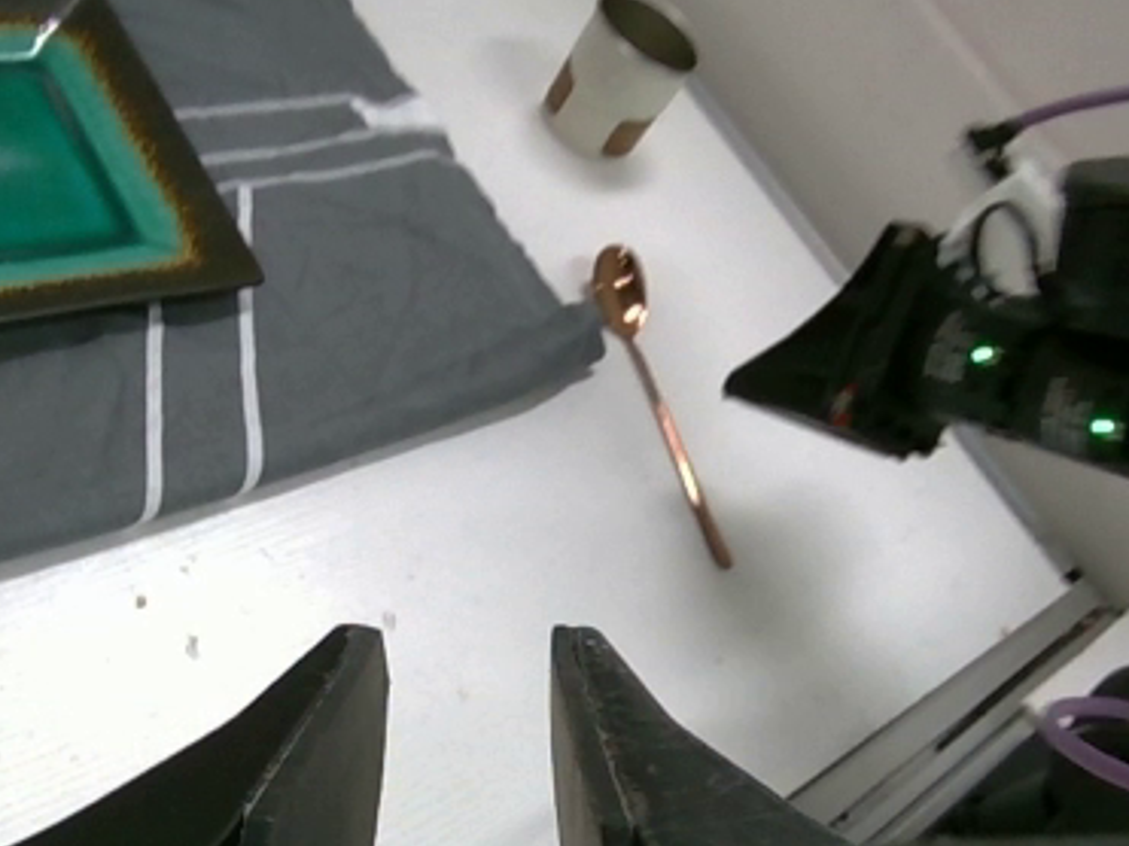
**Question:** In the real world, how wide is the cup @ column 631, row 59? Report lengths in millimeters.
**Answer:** ~67 mm

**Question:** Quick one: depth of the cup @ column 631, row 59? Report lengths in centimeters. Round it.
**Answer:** ~72 cm

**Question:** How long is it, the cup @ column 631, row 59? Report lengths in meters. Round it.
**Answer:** ~0.10 m

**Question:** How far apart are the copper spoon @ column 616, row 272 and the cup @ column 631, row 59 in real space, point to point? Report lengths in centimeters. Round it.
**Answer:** ~14 cm

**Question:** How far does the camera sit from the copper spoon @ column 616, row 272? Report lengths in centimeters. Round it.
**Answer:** ~70 cm

